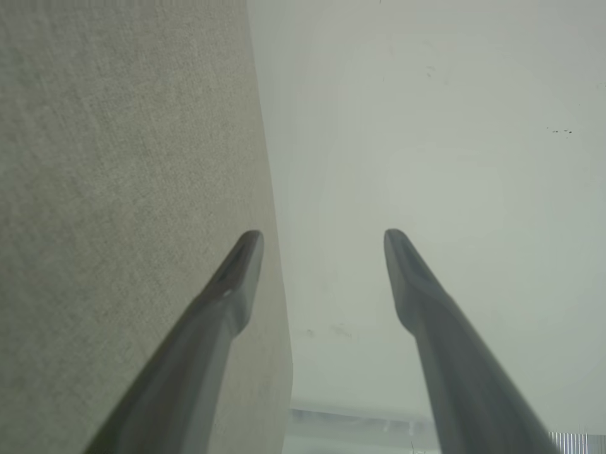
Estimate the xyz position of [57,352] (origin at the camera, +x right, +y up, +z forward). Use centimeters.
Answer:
(-10.4, -5.4, 13.8)

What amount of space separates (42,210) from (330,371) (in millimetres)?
1061

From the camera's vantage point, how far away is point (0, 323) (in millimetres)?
116

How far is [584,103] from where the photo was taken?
18.27 inches

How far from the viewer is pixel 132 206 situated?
167 millimetres

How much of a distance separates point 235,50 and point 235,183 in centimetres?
11.5

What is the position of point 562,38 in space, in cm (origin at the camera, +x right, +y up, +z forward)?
(40.7, 29.8, 42.3)

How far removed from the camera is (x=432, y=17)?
1.479 ft

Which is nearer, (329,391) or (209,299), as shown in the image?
(209,299)

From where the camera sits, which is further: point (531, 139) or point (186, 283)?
point (531, 139)

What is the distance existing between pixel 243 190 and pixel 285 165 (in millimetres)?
368

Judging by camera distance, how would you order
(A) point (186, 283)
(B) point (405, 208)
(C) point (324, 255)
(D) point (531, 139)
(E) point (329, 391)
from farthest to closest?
1. (E) point (329, 391)
2. (C) point (324, 255)
3. (B) point (405, 208)
4. (D) point (531, 139)
5. (A) point (186, 283)

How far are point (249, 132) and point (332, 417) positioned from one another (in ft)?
3.841

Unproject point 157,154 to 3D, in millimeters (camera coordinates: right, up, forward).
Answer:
(-82, 41, 181)

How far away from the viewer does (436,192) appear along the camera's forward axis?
2.014ft

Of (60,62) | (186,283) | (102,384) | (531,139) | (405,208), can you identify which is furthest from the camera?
(405,208)

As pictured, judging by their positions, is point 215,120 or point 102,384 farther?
point 215,120

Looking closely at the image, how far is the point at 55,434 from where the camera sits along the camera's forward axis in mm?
141

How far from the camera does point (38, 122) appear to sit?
11.9 cm

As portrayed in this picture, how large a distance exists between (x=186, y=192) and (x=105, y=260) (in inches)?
2.74

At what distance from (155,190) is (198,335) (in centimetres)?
13.2

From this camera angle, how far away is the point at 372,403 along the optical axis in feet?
3.558

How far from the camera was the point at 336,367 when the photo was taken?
1.022 meters
